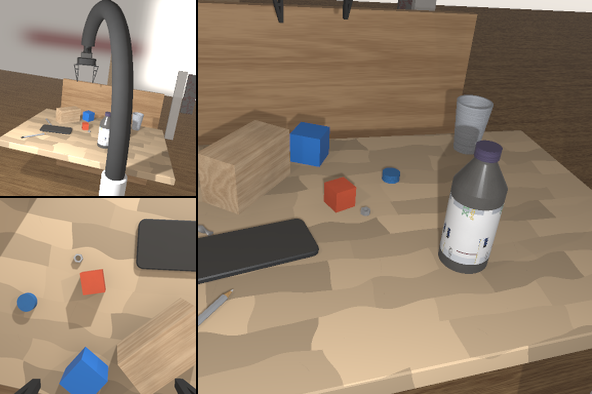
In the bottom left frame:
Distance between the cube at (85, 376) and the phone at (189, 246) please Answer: 9.7 inches
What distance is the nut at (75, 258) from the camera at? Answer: 14.7 inches
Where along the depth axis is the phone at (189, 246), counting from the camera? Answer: 14.1 inches
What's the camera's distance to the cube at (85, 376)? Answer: 14.0 inches
